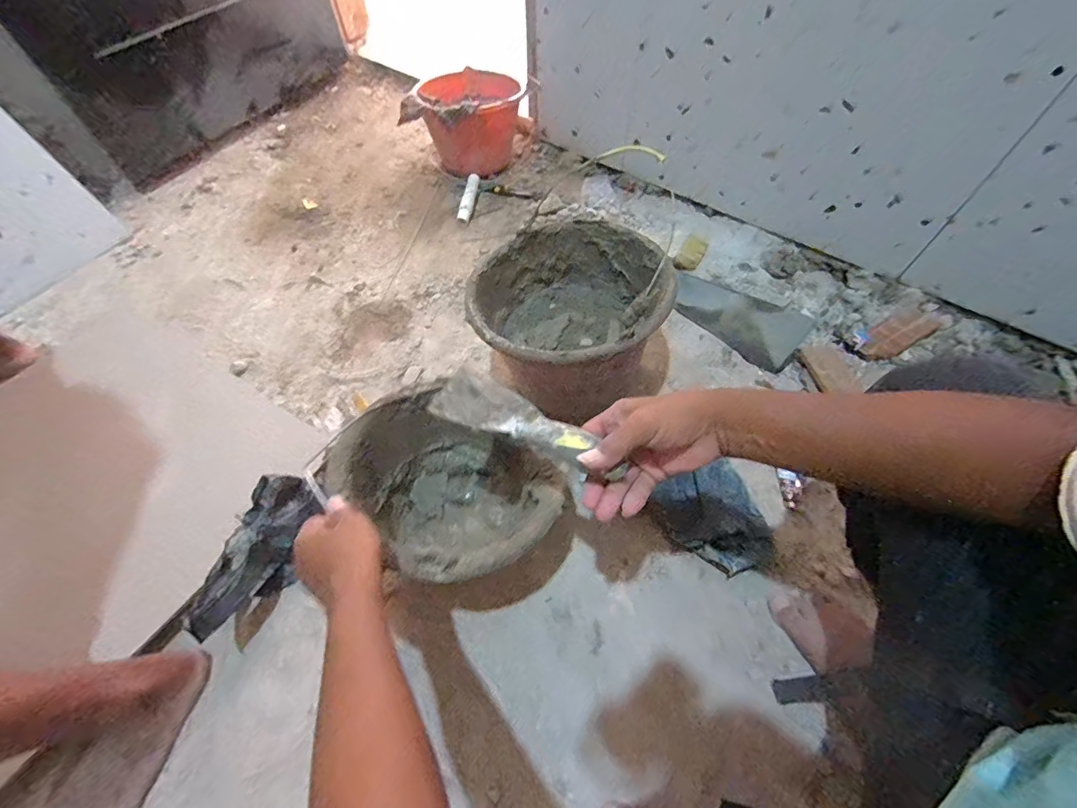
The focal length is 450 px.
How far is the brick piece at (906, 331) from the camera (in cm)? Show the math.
Endpoints: (862, 356), (935, 312)
Actual size ≈ 15.1 cm
Apparent size = √((935 - 862)² + (356 - 312)²) = 85 px
Distance = focal length × actual size / apparent size = 450 × 15.1 / 85 = 79.9 cm
